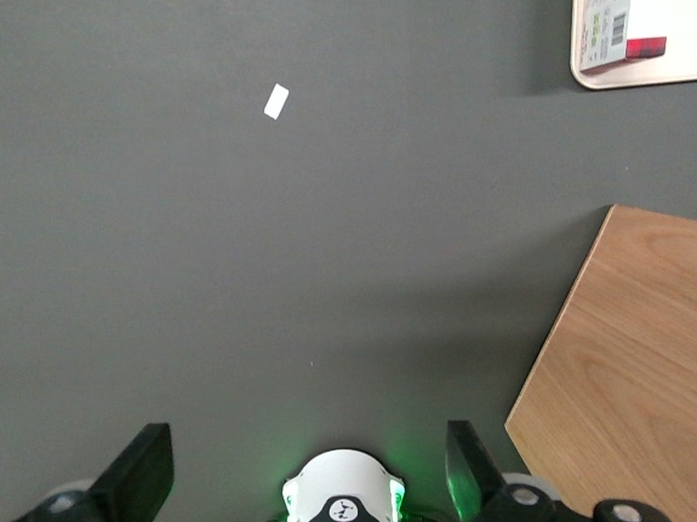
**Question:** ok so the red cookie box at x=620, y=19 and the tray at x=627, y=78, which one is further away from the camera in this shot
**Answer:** the tray

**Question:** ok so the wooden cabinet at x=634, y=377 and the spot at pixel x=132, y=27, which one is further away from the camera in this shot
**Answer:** the spot at pixel x=132, y=27

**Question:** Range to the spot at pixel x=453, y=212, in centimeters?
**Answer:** 61.8 cm

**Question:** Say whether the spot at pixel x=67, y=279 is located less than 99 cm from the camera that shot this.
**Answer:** yes

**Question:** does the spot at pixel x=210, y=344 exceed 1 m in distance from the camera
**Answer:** no

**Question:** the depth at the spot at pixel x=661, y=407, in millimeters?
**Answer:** 432 mm

